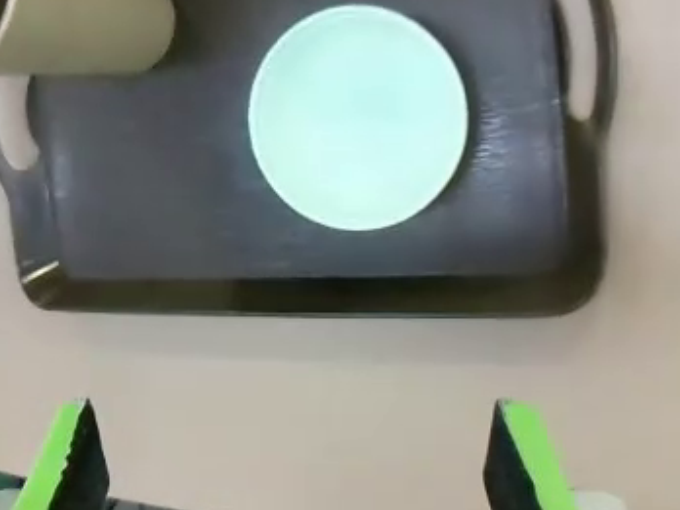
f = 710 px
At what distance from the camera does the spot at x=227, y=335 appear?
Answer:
It's roughly 18 in from the lens.
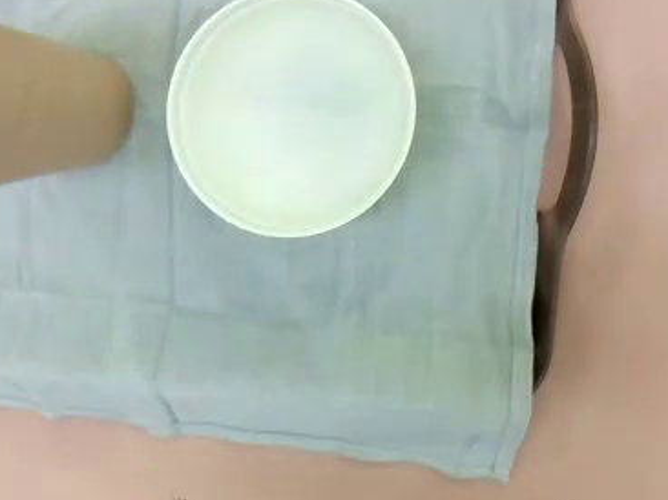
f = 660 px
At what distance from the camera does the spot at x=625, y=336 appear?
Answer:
It's roughly 13 in from the lens.
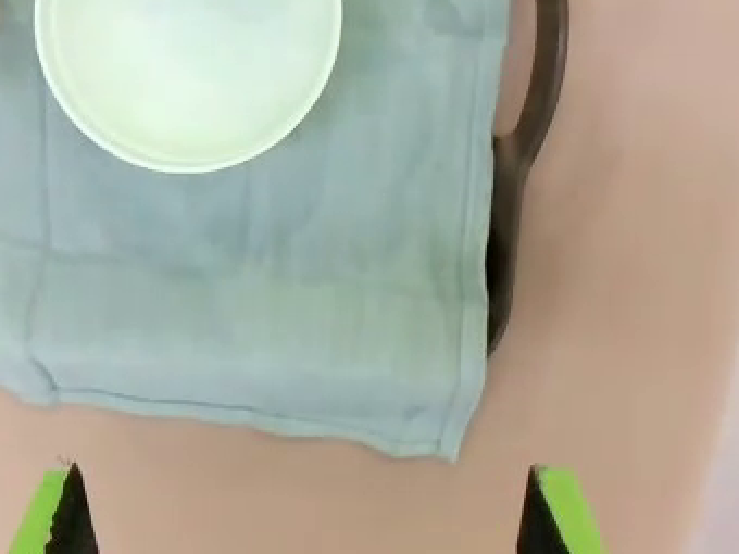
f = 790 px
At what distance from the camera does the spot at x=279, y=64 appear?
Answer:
It's roughly 12 in from the lens.
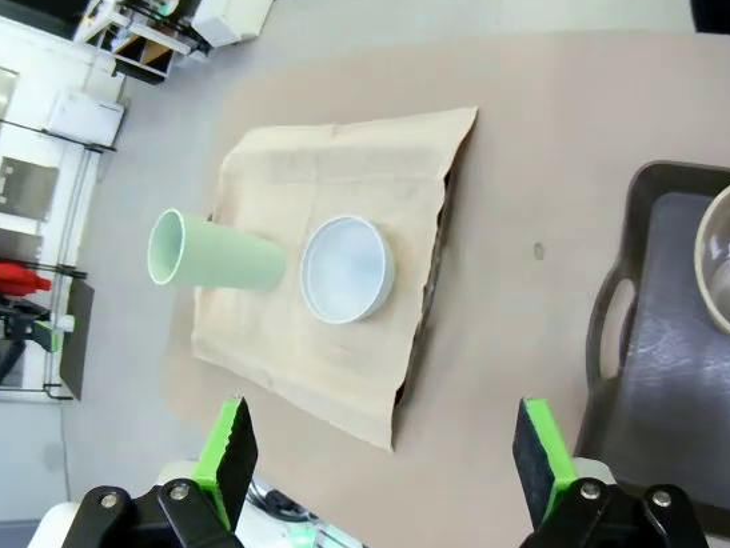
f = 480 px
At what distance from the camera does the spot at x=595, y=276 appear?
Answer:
It's roughly 15 in from the lens.
